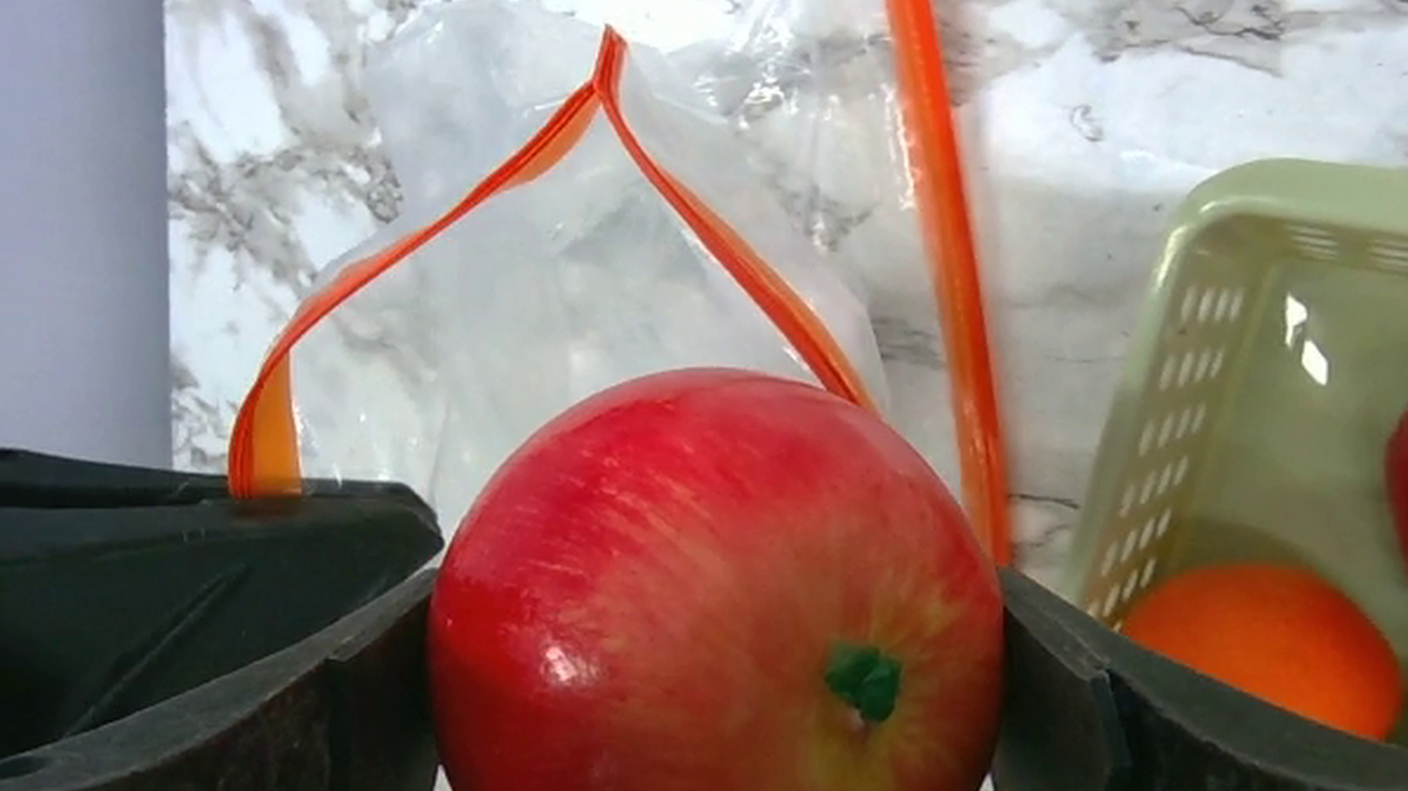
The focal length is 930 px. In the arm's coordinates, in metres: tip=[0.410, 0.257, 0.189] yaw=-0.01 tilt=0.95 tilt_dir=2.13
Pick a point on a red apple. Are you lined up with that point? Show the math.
Red apple: at (719, 655)
Spot straight below the gripper: (1059, 473)
Offset right in the picture ≈ 0.031 m, ignoring height (the point only appears left of the landing spot because of the viewpoint)
Offset up in the picture ≈ 0.004 m
Picture right, in the arm's axes = (cos(yaw), sin(yaw)) = (cos(-0.01), sin(-0.01)) = (1.000, -0.010)
Picture up, in the arm's axes = (-sin(yaw), cos(yaw)) = (0.010, 1.000)
Move = offset right × picture right + offset up × picture up = 0.031 × (1.000, -0.010) + 0.004 × (0.010, 1.000) = (0.031, 0.004) m
Target = tip + move = (0.410, 0.257) + (0.031, 0.004) = (0.441, 0.261) m
Length of the move = √(0.031² + 0.004²) = 0.031 m
Lined up (within 0.02 m)? 0.031 ≥ 0.02, so no
